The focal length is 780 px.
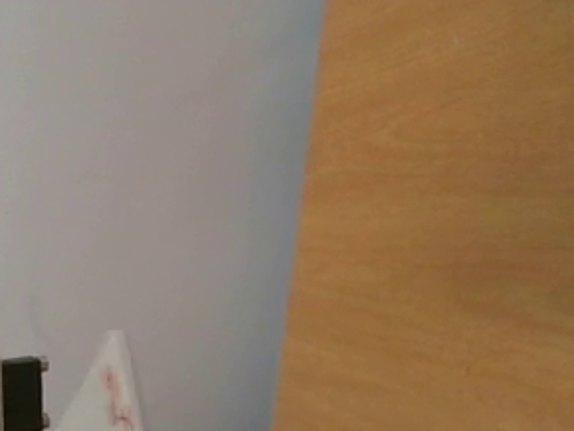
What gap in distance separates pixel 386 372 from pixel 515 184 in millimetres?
163

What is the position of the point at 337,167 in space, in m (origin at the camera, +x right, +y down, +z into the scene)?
(0.039, -0.039, 0.654)

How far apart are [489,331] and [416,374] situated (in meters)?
0.07

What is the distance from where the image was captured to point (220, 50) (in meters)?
0.75

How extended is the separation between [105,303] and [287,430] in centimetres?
20.0

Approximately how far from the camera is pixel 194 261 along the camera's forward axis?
738 mm

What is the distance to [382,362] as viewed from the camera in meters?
0.55

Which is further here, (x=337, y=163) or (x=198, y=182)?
(x=198, y=182)

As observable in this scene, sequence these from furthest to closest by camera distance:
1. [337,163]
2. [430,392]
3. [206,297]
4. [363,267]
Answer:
1. [206,297]
2. [337,163]
3. [363,267]
4. [430,392]

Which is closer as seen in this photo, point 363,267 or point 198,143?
point 363,267

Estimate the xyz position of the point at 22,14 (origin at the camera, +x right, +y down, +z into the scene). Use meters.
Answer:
(-0.235, -0.180, 0.674)

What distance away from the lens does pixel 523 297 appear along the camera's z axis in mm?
442

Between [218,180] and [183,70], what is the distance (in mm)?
110

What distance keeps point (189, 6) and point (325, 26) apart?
0.13 meters

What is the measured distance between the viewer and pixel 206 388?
745 mm

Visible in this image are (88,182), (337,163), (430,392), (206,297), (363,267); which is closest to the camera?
(430,392)

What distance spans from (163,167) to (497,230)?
35.2cm

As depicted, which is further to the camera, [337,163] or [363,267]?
[337,163]

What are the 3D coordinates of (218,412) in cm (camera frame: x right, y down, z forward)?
(-6.6, 19.2, 75.0)

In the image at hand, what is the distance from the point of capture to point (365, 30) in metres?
0.65

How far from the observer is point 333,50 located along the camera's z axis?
0.69 m

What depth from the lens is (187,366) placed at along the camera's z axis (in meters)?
0.74

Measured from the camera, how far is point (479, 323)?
0.47 meters
